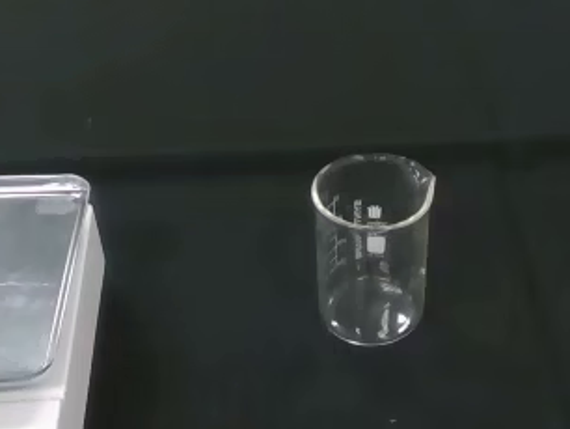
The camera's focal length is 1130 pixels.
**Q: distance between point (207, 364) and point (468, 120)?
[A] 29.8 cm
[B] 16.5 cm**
A

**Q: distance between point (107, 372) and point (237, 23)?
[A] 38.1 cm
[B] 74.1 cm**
A

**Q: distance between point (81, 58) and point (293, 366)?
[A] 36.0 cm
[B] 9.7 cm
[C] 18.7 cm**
A

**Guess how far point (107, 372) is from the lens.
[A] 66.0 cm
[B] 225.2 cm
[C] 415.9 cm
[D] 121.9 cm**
A

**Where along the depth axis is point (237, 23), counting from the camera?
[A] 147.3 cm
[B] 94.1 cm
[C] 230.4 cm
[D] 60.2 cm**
B

